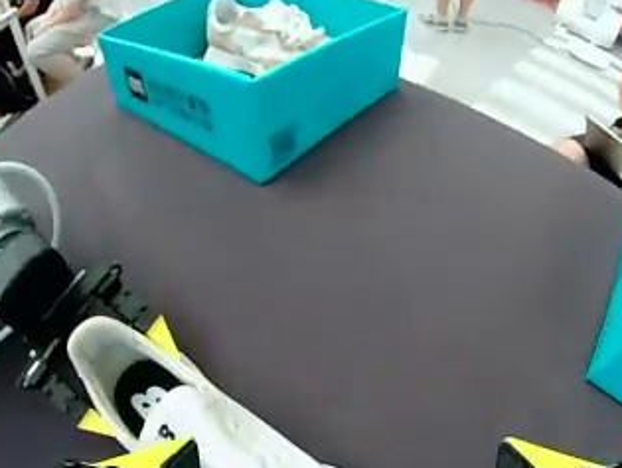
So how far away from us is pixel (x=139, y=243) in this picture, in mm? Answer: 443
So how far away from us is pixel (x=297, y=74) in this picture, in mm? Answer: 431
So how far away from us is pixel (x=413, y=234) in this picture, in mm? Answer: 436
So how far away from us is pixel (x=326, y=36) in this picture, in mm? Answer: 596
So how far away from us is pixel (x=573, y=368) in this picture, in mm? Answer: 326
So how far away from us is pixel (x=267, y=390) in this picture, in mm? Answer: 334
